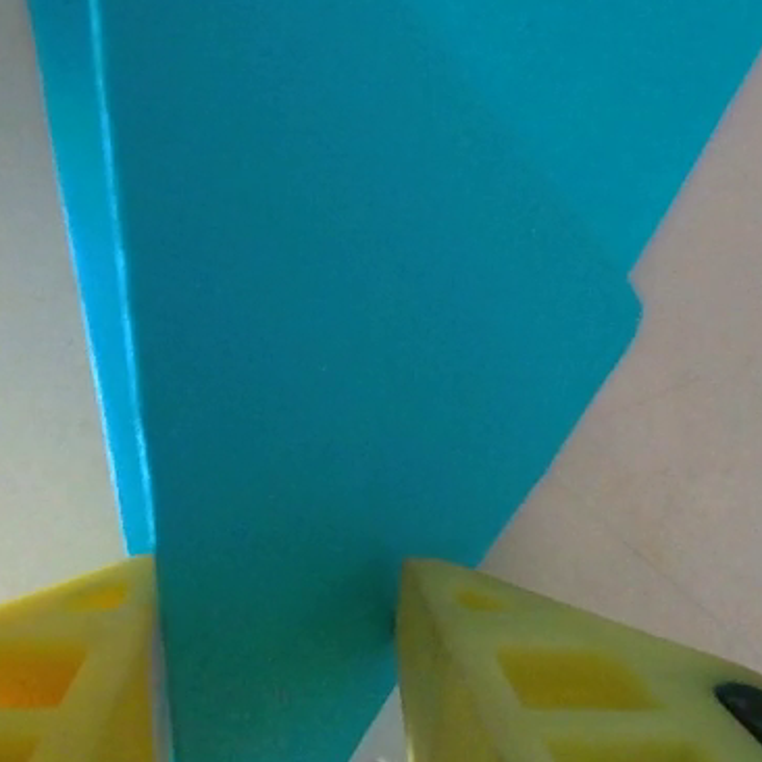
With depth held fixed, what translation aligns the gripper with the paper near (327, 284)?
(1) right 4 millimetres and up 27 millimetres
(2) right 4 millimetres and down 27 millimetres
1

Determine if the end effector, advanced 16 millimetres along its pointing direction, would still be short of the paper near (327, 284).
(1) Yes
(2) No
1

